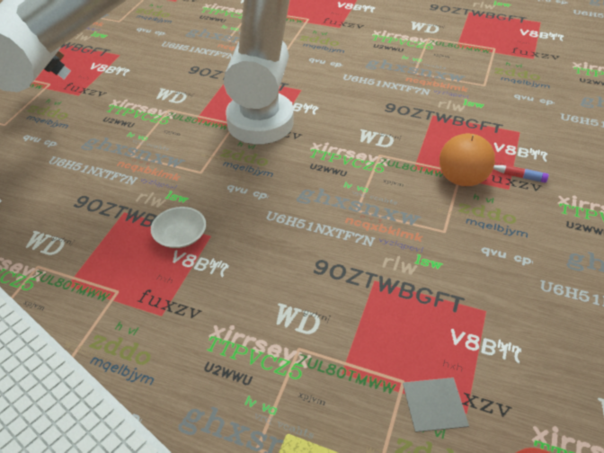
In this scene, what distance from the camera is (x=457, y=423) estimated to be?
2.263 ft

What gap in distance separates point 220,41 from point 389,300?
72.0 cm

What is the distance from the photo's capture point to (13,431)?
0.664 m

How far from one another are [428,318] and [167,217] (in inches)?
15.63

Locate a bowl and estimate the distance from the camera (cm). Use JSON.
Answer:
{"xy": [178, 226], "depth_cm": 89.5}

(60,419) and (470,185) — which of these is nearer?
(60,419)

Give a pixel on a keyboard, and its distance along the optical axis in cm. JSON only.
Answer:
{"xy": [12, 374], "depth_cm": 71.3}

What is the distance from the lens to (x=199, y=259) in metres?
0.858

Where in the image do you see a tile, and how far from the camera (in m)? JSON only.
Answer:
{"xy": [435, 404], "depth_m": 0.705}

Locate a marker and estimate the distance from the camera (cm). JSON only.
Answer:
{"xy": [522, 173], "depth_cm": 96.1}

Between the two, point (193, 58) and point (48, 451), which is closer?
point (48, 451)

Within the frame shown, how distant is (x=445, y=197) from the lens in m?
0.942

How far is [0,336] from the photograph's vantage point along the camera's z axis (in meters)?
0.749

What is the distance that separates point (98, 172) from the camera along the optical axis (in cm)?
98.6

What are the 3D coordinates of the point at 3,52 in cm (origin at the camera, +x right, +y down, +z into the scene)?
(-36.3, -21.1, 73.0)

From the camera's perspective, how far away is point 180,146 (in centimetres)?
103.1

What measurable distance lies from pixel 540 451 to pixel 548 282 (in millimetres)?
275

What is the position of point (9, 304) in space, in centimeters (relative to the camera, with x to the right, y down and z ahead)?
(-38.3, 10.2, 78.6)

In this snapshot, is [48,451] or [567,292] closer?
[48,451]

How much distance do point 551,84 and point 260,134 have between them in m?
0.554

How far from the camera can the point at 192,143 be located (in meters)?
1.035
